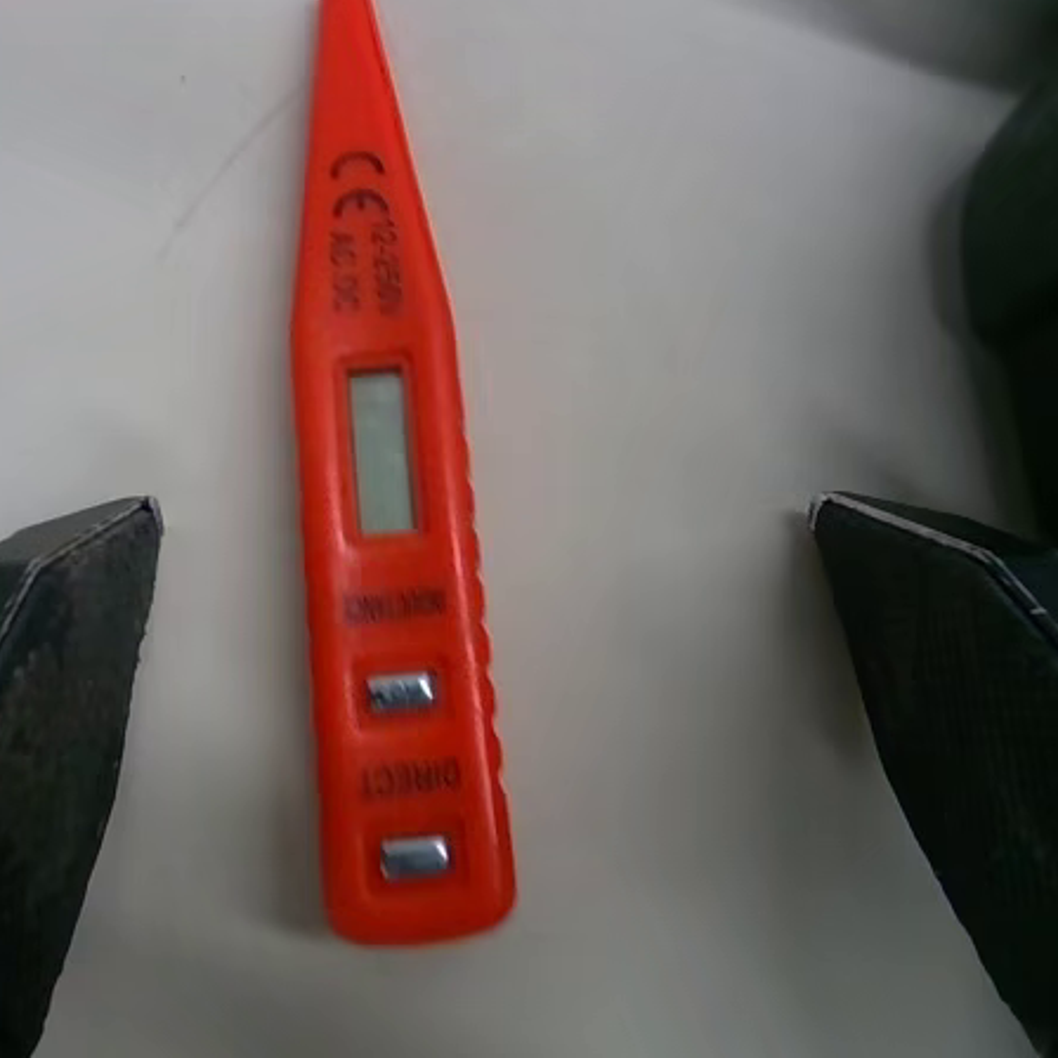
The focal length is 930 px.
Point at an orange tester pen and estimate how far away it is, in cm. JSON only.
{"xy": [390, 492], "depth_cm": 9.3}
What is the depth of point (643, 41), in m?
0.116
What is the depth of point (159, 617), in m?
0.097
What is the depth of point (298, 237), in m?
0.102
